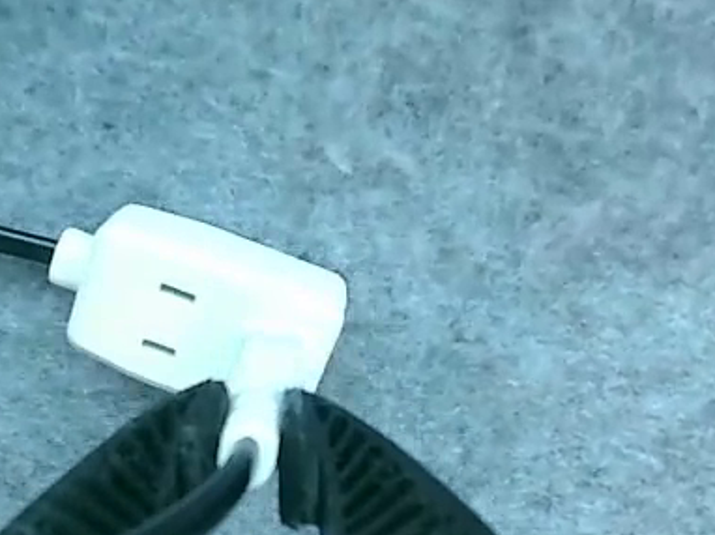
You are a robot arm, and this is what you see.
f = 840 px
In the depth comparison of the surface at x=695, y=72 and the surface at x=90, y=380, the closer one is the surface at x=695, y=72.
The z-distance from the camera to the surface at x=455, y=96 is 6.3 inches.
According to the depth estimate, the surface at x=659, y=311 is 6.8 inches from the camera.
